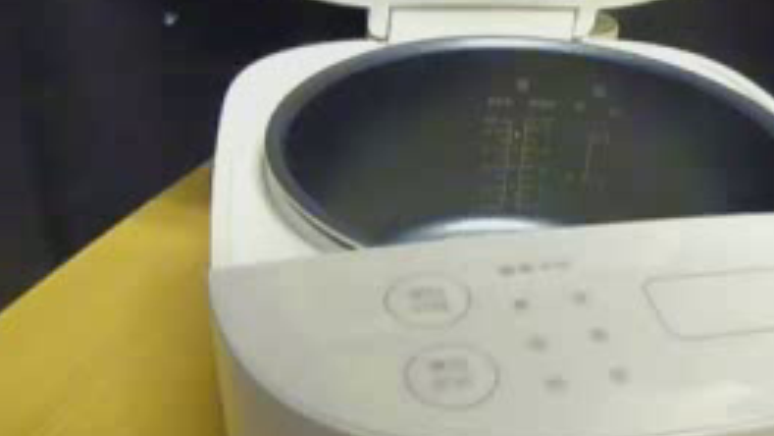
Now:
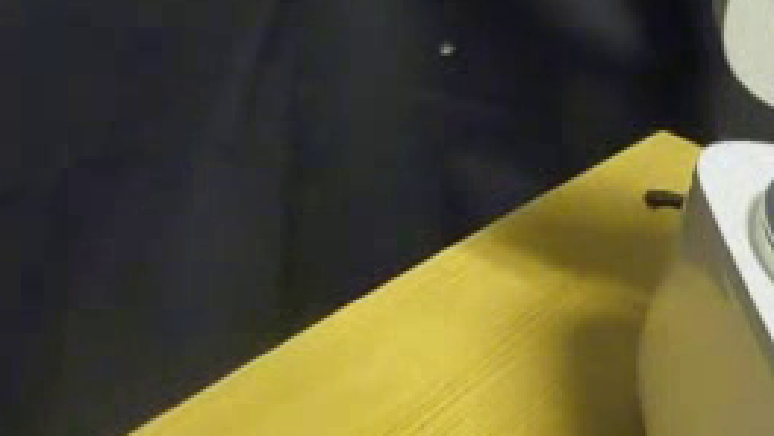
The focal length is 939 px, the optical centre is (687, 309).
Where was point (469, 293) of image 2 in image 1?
[133, 260]
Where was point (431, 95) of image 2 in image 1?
[155, 70]
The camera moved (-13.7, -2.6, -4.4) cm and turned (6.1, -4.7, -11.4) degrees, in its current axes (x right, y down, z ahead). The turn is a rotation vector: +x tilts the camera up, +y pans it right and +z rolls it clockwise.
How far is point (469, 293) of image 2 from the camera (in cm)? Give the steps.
Same point in image 1: (133, 260)
Lens distortion: too large to triangulate
Depth by eye ≈ 52.9 cm
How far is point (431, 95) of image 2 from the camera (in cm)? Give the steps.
Same point in image 1: (155, 70)
Lens distortion: too large to triangulate
Depth by eye ≈ 87.8 cm
